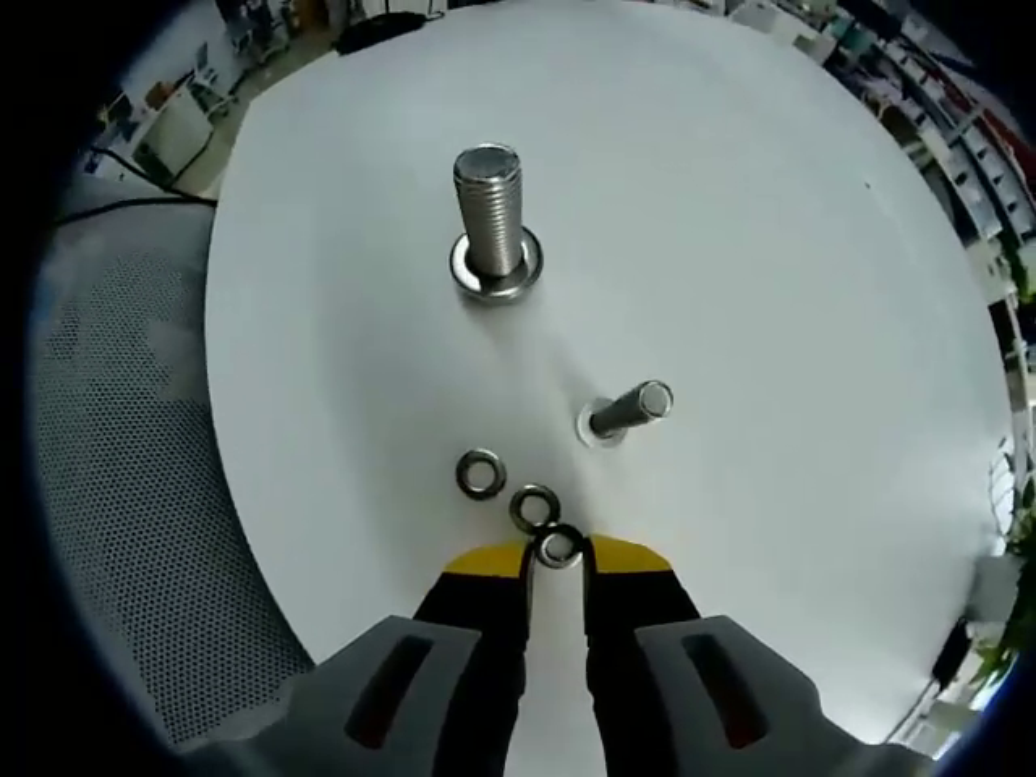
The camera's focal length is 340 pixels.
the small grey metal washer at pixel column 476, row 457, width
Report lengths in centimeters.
about 1.9 cm
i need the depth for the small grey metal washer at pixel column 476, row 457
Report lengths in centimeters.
about 12.5 cm
